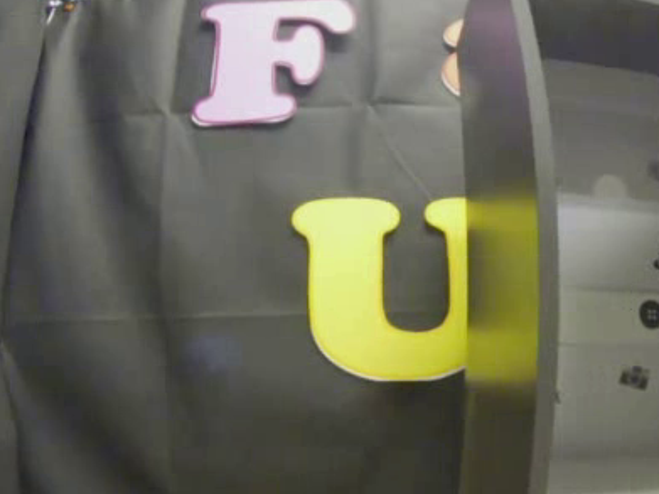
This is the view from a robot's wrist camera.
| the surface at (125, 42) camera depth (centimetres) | 95 |
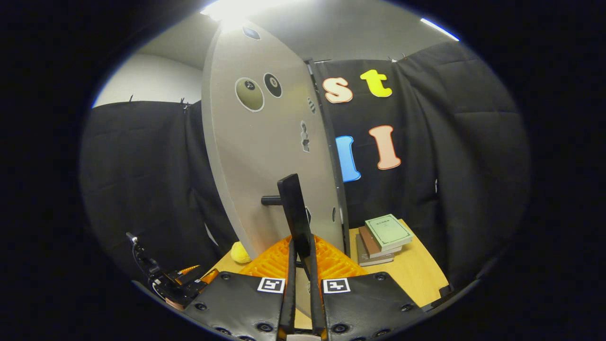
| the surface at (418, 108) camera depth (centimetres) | 66 |
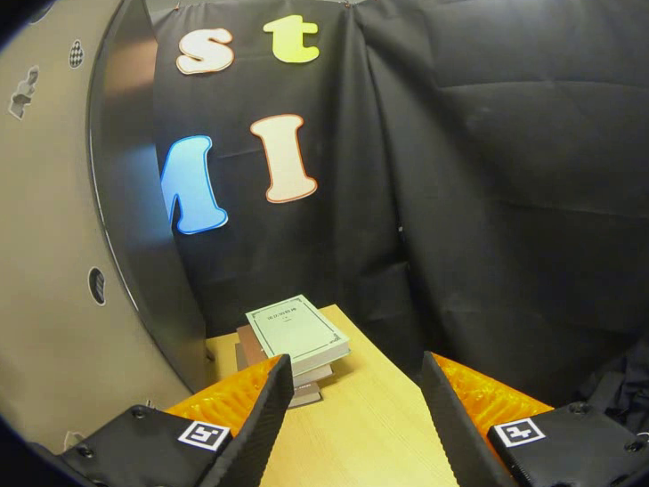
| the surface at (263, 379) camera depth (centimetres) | 12 |
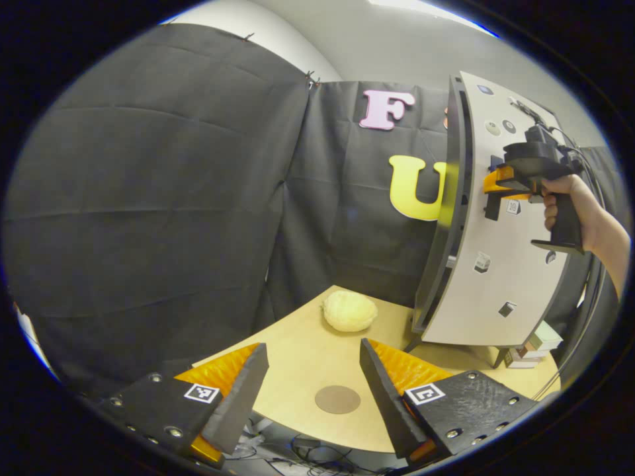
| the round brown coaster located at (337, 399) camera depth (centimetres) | 34 |
